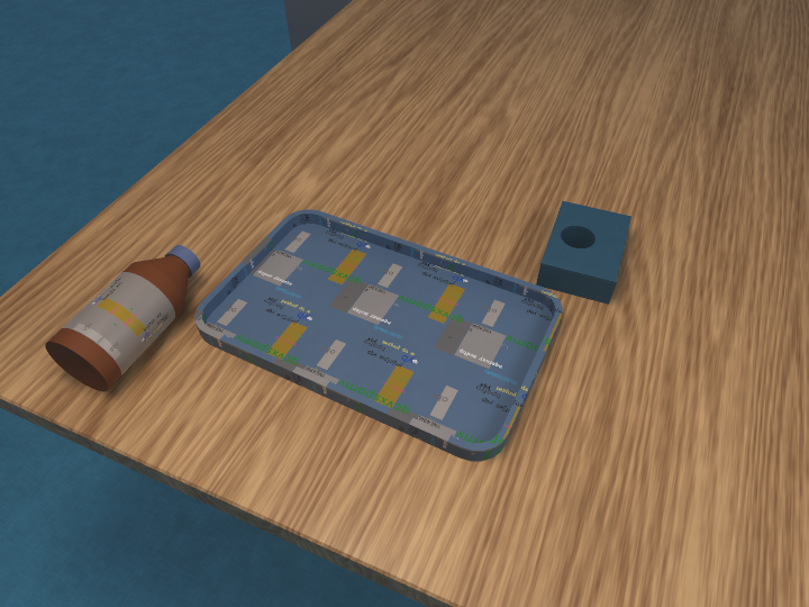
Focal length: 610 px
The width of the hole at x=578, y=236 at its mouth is 33 millimetres.
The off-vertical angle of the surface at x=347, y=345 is 90°.
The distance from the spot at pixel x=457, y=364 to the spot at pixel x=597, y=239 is 192 millimetres.
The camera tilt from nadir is 42°.
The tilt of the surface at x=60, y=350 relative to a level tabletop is 89°.
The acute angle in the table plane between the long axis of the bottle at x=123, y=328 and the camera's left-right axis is 65°.
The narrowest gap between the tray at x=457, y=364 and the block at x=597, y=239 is 16 millimetres.
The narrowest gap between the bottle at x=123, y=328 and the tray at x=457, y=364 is 11 millimetres.
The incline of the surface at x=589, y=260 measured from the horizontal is 0°.
